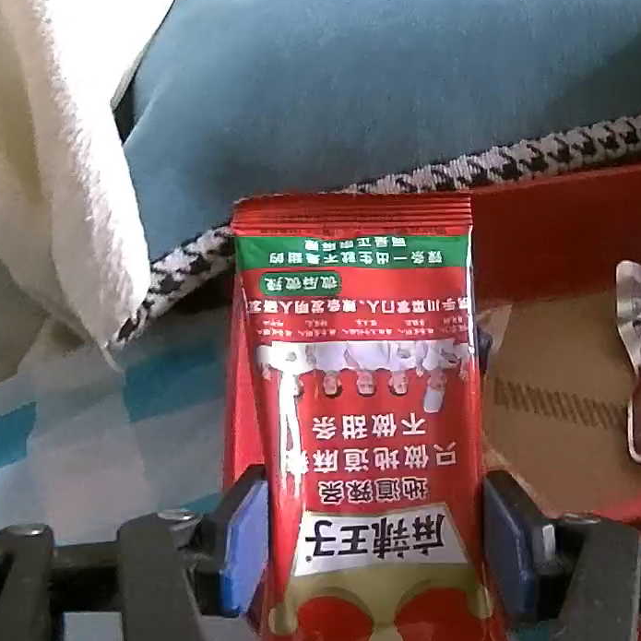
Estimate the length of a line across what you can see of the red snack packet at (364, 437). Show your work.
Actual span ~ 5.0 cm
Opposite edges: (258, 446), (480, 428)
Span in the image = sqrt((480 - 258)**2 + (446 - 428)**2) = 223 px
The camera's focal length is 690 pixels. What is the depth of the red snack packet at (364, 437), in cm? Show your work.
Depth = focal length * actual span / span in the image = 690 * 5.0 / 223 = 15.5 cm
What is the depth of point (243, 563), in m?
0.113
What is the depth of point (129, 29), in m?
0.320
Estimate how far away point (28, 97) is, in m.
0.245
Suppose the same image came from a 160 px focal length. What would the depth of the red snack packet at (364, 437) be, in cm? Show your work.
Depth = focal length * actual span / span in the image = 160 * 5.0 / 223 = 3.6 cm
